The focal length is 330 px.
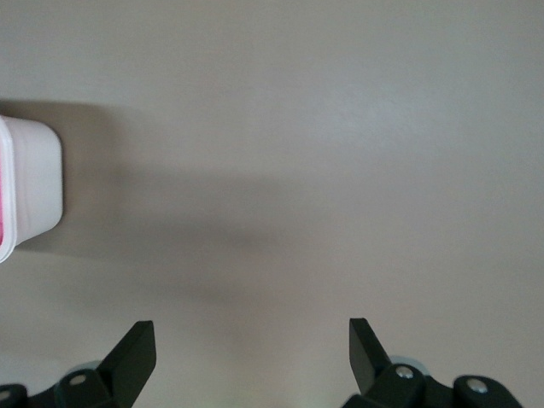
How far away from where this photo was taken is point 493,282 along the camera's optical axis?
1.806 ft

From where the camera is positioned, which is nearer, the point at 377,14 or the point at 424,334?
the point at 377,14

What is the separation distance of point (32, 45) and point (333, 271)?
2.110ft

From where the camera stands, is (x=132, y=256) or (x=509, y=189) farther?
(x=132, y=256)

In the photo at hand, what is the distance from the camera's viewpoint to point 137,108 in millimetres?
561

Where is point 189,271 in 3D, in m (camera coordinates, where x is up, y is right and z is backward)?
(-0.123, -0.152, -0.608)

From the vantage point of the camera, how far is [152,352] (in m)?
0.15

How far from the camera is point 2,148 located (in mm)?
441

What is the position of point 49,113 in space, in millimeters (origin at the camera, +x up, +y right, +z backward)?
(158, -390, -579)

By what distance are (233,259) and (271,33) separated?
0.38m

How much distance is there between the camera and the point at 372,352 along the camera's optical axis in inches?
4.62

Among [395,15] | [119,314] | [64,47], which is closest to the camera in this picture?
[395,15]

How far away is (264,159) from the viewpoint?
1.818 ft

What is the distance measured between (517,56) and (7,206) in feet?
2.51

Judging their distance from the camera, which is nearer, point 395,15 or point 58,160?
point 395,15

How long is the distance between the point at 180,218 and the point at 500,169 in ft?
1.76

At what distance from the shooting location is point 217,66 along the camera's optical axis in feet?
1.75

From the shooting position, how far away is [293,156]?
1.797ft

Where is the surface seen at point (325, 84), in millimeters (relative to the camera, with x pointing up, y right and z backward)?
(188, 85, -521)

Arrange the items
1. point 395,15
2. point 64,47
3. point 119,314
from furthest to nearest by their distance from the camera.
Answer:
point 119,314
point 64,47
point 395,15

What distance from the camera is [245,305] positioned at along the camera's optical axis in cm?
60.8

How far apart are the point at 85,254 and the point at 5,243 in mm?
164

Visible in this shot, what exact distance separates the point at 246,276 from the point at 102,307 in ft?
0.97
